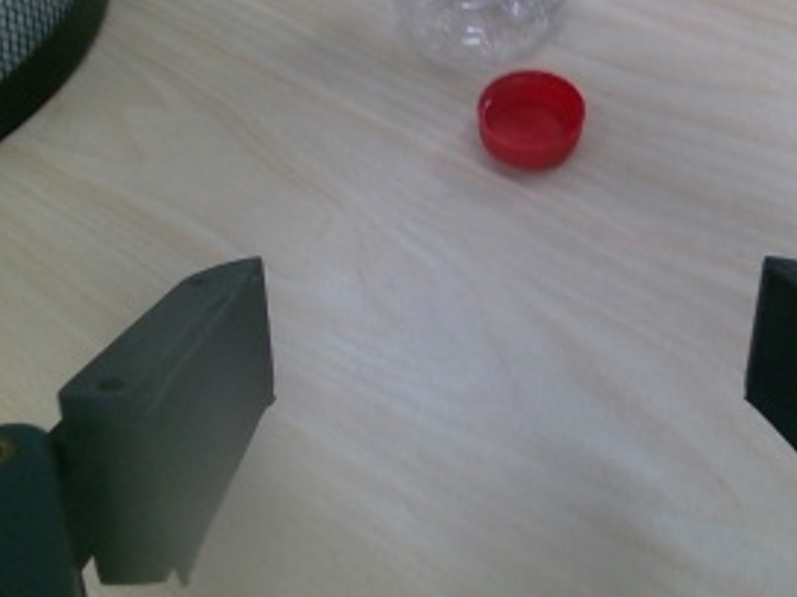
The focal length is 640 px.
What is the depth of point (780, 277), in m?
0.09
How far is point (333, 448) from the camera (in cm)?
15.6
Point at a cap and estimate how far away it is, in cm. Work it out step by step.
Pixel: (533, 119)
Opposite edges: (480, 122), (583, 122)
Size in pixels = 583 − 480 = 103 px
Real size ≈ 3.2 cm
Depth = focal length × real size / size in pixels = 640 × 3.2 / 103 = 19.9 cm
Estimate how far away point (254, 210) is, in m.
0.20
